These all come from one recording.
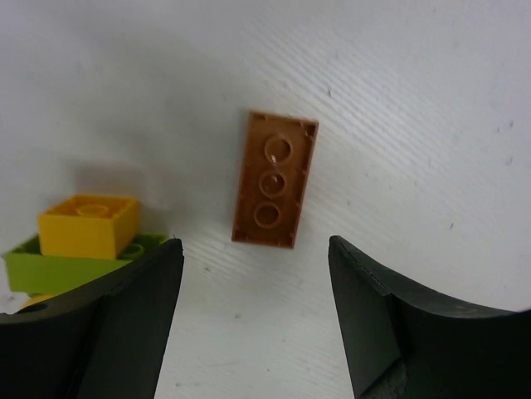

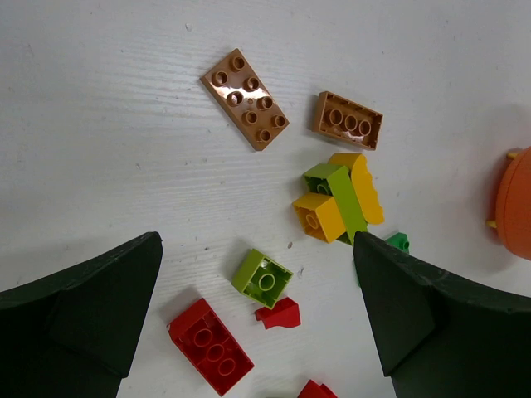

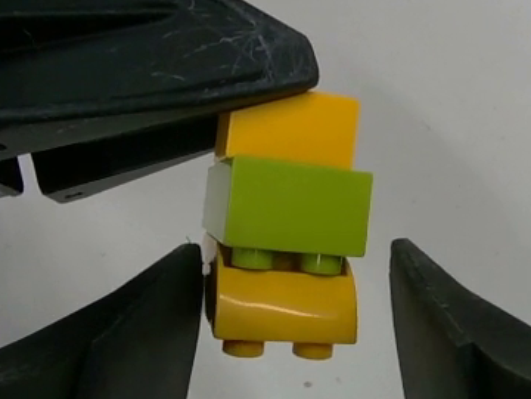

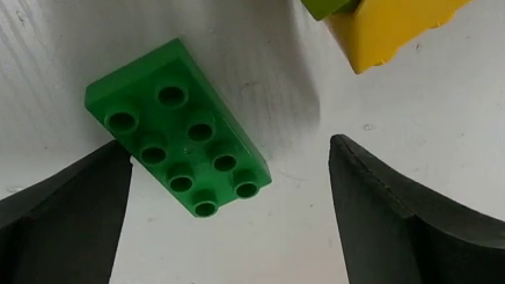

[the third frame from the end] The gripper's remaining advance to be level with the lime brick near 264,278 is 27 millimetres.
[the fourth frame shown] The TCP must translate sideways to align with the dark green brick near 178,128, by 14 millimetres to the left.
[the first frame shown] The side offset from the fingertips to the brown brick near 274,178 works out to 9 millimetres to the right.
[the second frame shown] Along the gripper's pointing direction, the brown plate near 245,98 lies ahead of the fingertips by 113 millimetres.
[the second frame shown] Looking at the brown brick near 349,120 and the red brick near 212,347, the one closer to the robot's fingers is the red brick.
